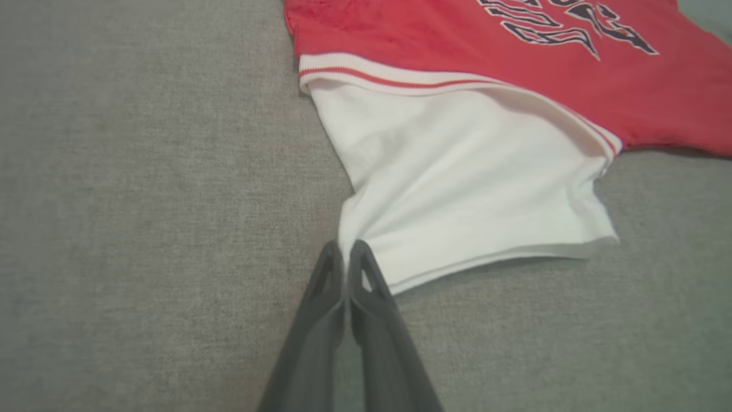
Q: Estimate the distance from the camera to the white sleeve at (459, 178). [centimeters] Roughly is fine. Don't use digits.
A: fourteen centimetres
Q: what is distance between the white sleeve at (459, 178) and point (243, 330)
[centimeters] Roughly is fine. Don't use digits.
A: ten centimetres
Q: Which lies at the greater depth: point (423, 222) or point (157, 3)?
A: point (157, 3)
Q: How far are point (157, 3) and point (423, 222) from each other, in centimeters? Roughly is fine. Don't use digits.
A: seventeen centimetres
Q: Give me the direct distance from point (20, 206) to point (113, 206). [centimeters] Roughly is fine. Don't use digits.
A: three centimetres
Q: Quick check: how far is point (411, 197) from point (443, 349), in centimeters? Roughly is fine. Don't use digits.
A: six centimetres
